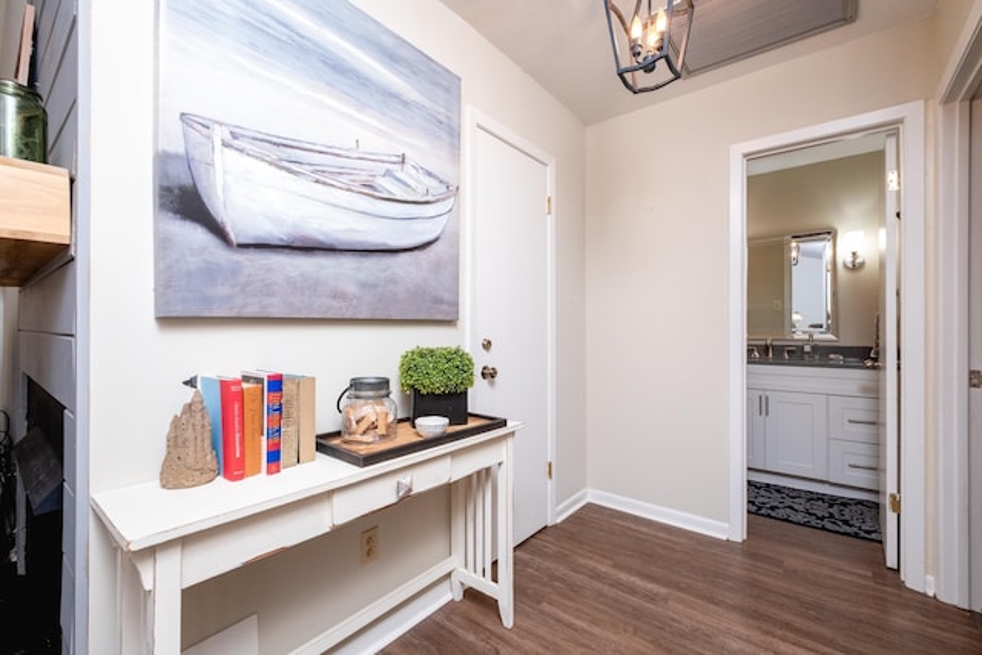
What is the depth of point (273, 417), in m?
1.08
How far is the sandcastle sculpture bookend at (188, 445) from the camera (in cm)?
98.1
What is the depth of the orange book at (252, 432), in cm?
105.5
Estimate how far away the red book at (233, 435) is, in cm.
102.4
